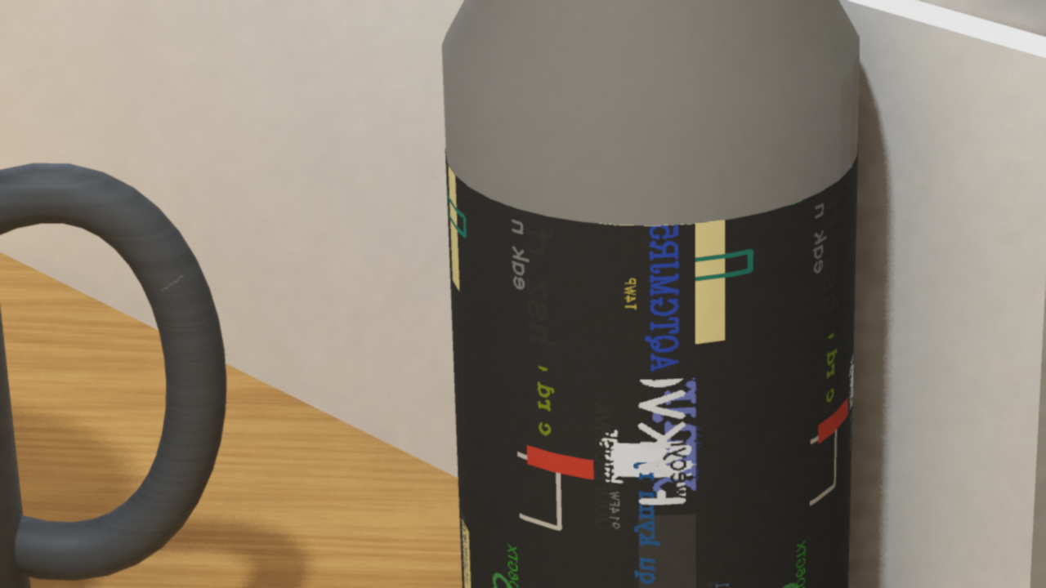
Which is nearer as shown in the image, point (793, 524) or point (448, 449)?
point (793, 524)

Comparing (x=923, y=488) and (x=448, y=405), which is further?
(x=448, y=405)

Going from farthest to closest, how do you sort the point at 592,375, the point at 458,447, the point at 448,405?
the point at 448,405 → the point at 458,447 → the point at 592,375

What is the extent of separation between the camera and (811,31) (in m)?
0.434

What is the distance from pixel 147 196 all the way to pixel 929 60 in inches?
8.97

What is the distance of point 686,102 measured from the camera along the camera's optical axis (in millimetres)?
422

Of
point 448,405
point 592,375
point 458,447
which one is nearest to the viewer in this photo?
point 592,375

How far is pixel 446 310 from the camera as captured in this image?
1.851ft

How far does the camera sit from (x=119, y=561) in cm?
49.8

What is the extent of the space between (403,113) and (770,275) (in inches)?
5.35

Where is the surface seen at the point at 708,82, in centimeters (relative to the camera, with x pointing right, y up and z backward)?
(2.6, 3.0, -42.3)

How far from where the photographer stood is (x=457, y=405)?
47.0 cm

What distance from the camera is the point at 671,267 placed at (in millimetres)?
432

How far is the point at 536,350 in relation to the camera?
1.456 feet

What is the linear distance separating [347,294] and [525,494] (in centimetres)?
13.9

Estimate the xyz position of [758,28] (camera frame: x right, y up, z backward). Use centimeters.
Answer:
(3.4, 3.8, -42.7)

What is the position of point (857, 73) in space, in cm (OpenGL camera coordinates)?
(5.0, 3.3, -44.5)

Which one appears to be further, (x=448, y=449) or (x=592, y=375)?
(x=448, y=449)

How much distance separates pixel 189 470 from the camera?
49.1 cm

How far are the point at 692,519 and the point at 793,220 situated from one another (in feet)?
0.160

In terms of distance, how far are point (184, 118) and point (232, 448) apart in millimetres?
71

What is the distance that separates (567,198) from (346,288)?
0.531ft

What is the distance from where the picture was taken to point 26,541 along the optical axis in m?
0.497
